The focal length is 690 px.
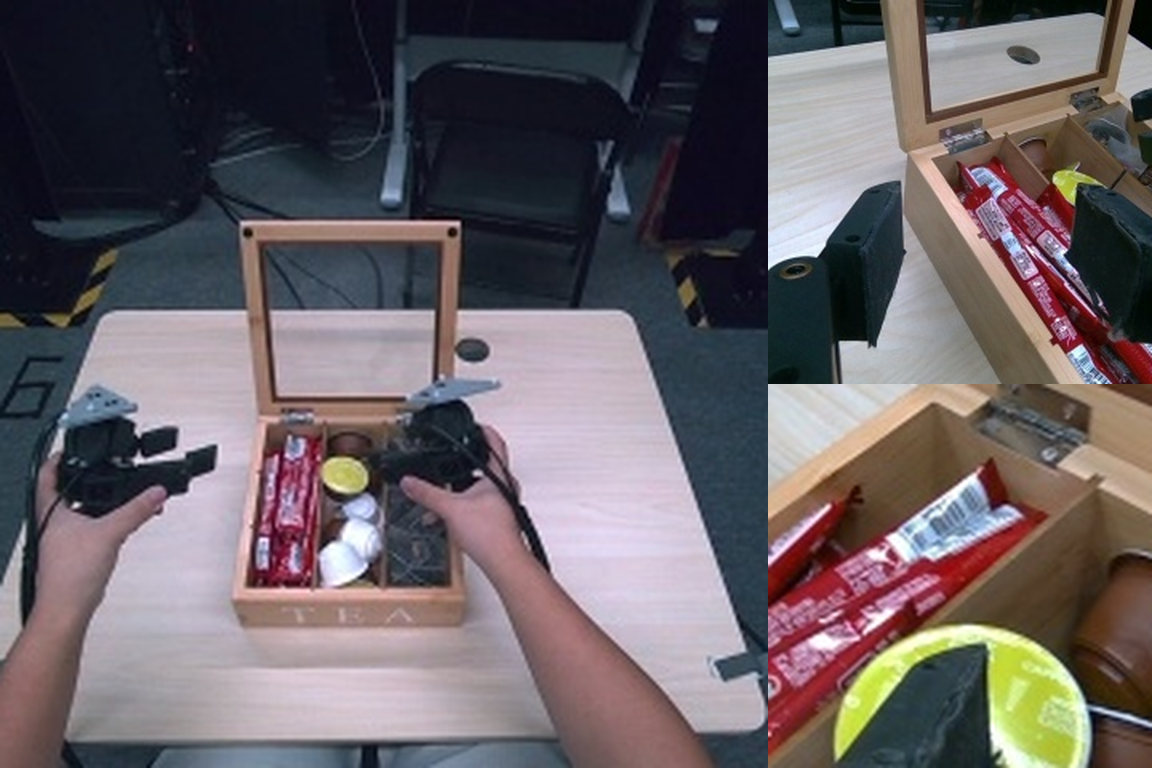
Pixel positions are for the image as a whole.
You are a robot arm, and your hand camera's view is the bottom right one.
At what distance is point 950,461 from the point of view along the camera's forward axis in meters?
0.235

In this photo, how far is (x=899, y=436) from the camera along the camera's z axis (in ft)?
0.731

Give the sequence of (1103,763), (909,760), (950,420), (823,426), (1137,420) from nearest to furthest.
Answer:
1. (909,760)
2. (1103,763)
3. (1137,420)
4. (950,420)
5. (823,426)

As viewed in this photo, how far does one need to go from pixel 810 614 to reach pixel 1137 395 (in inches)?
3.95

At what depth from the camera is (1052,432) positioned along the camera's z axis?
0.660 ft

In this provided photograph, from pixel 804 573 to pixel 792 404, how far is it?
0.211 meters

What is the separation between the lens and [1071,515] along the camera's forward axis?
0.588ft

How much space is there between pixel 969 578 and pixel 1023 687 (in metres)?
0.045

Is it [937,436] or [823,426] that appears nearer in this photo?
[937,436]

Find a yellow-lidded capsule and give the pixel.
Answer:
[1004,728]

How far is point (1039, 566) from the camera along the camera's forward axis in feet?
0.590

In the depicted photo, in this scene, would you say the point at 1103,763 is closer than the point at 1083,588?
Yes

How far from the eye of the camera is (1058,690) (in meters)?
0.151

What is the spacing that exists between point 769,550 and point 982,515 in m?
0.059

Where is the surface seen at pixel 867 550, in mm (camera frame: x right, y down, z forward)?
(-24, -7, 202)

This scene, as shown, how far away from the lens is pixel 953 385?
8.98 inches

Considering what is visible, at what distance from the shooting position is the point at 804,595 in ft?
0.630

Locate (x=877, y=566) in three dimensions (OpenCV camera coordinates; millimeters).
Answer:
(-21, -2, 198)
